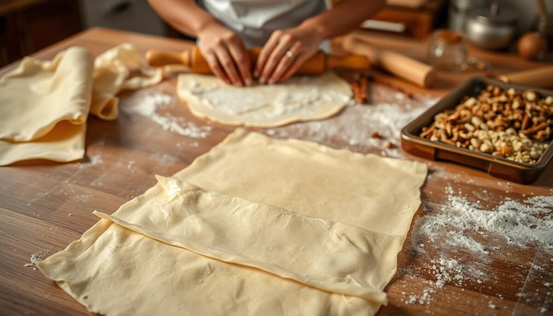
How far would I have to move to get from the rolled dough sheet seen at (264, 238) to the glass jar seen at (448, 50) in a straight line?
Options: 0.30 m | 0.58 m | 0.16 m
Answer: 0.58 m
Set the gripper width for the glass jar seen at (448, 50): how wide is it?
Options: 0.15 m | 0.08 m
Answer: 0.08 m
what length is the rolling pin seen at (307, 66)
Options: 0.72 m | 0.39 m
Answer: 0.39 m
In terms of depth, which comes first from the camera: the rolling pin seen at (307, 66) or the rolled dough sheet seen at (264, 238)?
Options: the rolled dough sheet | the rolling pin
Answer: the rolled dough sheet
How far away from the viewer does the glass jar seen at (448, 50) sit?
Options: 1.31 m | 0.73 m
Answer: 1.31 m
